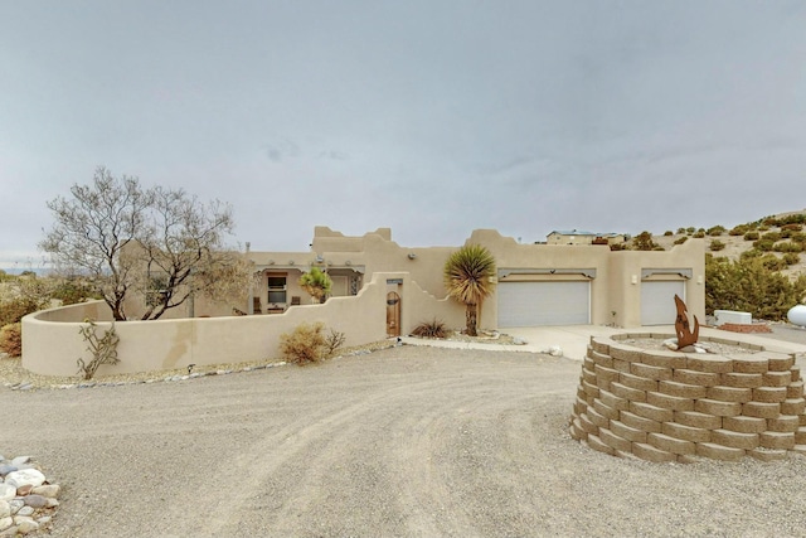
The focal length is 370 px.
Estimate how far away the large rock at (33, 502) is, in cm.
390.4
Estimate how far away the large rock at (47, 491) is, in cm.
410.9
